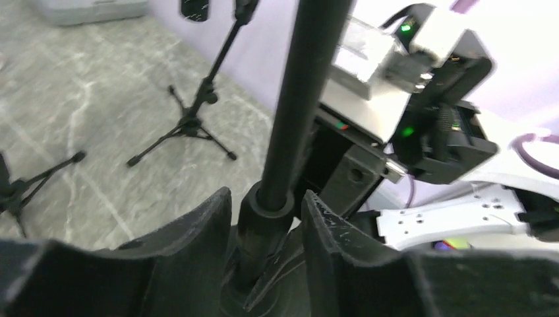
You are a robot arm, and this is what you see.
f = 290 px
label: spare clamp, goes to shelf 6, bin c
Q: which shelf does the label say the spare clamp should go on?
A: the label says it goes on shelf 6.
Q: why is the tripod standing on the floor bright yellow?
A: it's not yellow, it's black
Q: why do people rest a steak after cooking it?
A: resting lets the juices settle so less runs out when you cut it.
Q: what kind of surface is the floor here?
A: a grey, concrete-looking floor
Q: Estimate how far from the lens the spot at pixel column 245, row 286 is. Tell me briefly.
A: The depth is 19 cm.
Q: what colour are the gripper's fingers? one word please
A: black
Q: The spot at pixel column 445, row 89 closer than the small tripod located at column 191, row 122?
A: yep
